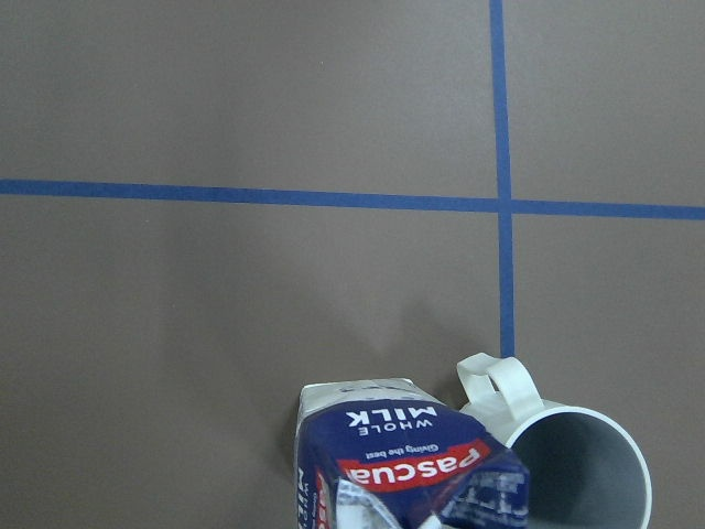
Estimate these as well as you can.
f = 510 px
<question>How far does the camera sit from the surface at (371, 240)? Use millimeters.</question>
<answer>352 mm</answer>
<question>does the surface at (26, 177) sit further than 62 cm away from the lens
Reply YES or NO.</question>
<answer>NO</answer>
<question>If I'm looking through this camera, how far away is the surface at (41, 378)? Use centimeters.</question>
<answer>32.1 cm</answer>
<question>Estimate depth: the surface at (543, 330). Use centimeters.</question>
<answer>35.7 cm</answer>
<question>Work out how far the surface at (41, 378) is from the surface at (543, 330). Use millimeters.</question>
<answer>331 mm</answer>
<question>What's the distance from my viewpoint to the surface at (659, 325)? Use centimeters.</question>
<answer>36.6 cm</answer>
